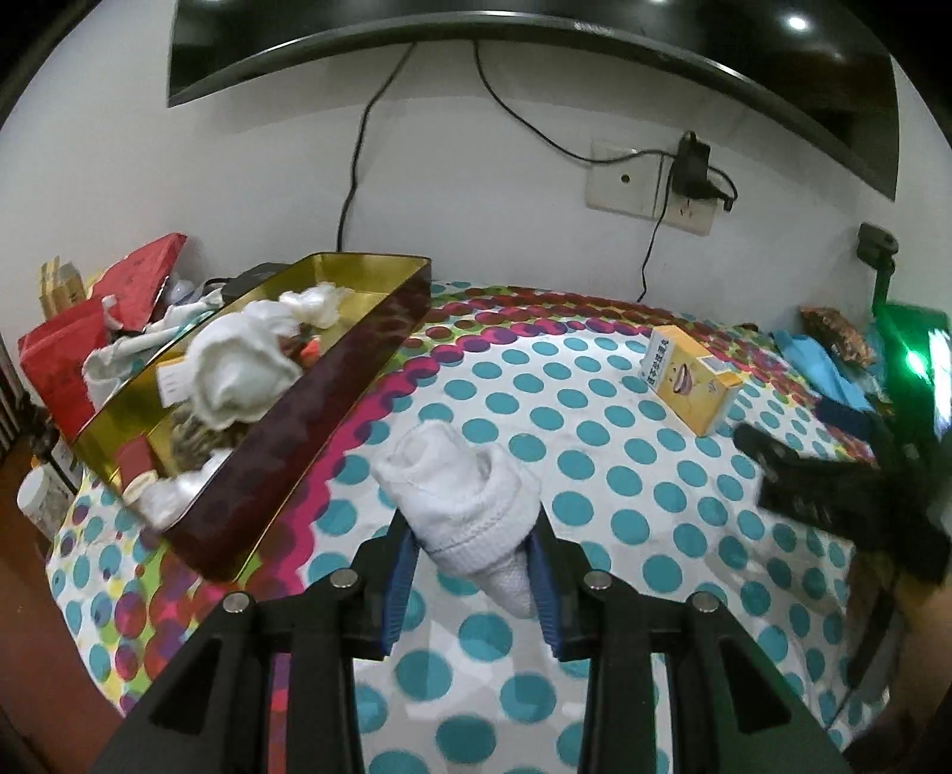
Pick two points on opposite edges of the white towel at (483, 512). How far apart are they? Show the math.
True size ≈ 3.7 cm
Edges: (429, 554), (532, 476)
Apparent size = √((532 - 429)² + (554 - 476)²) = 129 px
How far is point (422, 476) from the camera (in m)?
0.096
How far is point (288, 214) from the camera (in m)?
0.401
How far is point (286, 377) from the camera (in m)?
0.182
